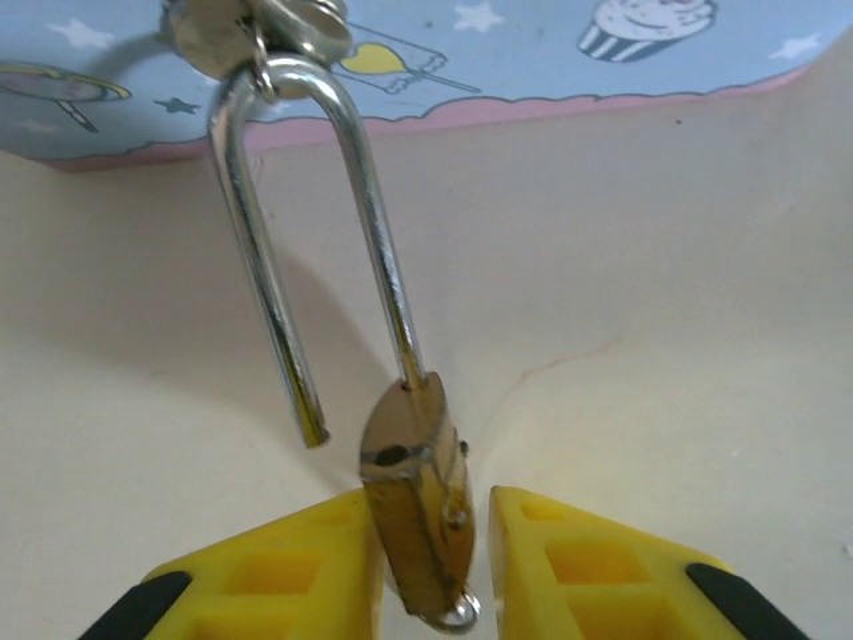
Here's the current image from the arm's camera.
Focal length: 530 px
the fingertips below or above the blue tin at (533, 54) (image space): Below.
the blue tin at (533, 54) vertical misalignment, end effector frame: 73 mm up.
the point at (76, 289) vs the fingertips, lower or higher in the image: Higher.
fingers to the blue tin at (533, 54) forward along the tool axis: 24 mm.
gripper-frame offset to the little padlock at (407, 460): 4 mm left, 25 mm up, 15 mm back.
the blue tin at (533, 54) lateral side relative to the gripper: Right.
